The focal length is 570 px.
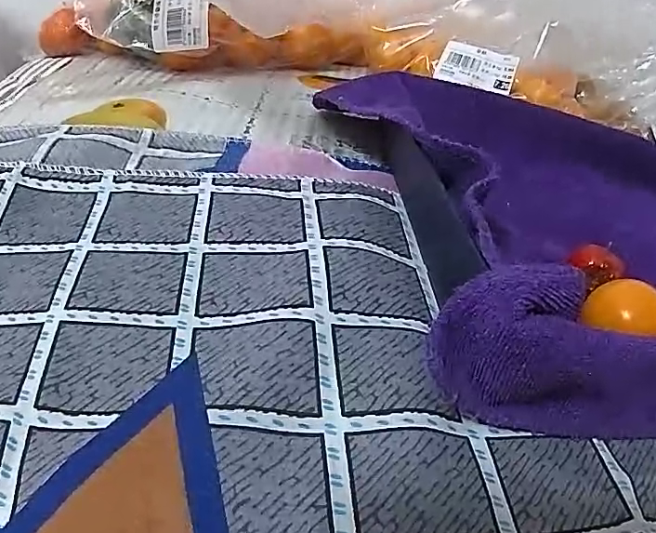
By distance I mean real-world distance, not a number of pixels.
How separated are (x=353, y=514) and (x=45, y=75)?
0.345m

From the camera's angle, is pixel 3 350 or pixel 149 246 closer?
pixel 3 350

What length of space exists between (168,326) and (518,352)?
0.100 m

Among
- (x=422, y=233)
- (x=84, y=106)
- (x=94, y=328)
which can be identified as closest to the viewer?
(x=94, y=328)

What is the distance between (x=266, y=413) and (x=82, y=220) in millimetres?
116

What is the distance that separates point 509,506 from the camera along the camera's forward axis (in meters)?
0.134

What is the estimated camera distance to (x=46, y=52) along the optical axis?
0.360 meters

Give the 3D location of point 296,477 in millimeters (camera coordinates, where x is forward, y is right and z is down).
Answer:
(130, -8, 50)

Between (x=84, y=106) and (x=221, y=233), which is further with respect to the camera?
(x=84, y=106)

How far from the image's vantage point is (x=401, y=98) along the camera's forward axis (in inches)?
10.39

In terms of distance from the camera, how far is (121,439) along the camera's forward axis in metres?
0.131

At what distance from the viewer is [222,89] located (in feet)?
1.074

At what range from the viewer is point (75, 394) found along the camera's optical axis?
0.461 feet

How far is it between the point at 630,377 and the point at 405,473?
71mm

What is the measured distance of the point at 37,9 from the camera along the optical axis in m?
0.452

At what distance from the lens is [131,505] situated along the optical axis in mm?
117

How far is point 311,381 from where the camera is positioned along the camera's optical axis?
15.5 cm

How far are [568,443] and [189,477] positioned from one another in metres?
0.110

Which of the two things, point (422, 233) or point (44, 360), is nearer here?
point (44, 360)

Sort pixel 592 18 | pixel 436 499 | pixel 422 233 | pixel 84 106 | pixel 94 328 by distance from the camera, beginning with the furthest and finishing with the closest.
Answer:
pixel 592 18 > pixel 84 106 > pixel 422 233 > pixel 94 328 > pixel 436 499

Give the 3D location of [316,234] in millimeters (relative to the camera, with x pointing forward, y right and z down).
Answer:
(212, -4, -12)

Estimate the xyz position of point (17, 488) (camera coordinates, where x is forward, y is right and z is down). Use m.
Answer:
(0.115, -0.077, 0.047)

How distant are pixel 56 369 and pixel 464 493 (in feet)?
0.383
